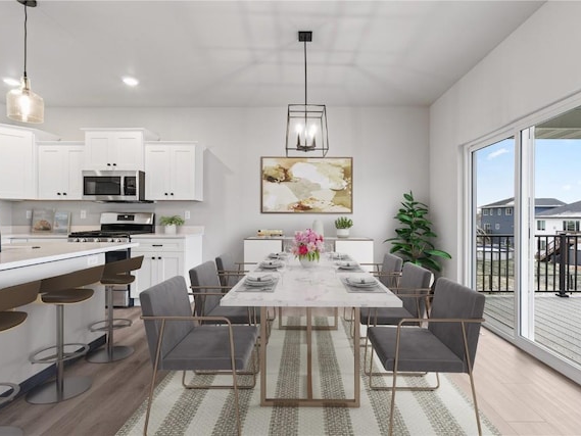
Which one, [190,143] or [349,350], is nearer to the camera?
[349,350]

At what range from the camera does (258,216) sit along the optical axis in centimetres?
535

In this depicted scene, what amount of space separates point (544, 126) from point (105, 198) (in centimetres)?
513

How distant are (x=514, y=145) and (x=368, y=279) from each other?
2.17 metres

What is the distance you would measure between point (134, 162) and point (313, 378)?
385 cm

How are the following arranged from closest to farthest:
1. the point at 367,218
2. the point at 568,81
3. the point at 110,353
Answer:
the point at 568,81
the point at 110,353
the point at 367,218

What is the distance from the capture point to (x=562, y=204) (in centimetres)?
280

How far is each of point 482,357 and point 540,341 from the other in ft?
1.89

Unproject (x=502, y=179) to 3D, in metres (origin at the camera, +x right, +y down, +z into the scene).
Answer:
(2.16, -0.39, 3.50)

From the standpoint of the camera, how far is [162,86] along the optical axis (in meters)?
4.50

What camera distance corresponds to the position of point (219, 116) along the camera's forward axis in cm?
537

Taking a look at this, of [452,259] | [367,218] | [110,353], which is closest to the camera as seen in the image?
[110,353]

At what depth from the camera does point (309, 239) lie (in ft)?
9.09

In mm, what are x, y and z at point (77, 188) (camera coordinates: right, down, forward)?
(-3007, -419, 5116)

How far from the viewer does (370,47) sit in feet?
11.2

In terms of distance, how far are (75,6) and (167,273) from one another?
3.07 m

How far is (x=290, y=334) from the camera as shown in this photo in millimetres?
3462

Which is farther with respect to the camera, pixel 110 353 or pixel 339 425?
pixel 110 353

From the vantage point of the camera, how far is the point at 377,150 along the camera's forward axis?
528cm

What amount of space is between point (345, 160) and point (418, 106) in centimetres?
136

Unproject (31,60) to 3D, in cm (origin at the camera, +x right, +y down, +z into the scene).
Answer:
(-272, -165, 383)

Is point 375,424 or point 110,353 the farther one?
point 110,353

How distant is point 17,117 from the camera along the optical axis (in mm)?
2702
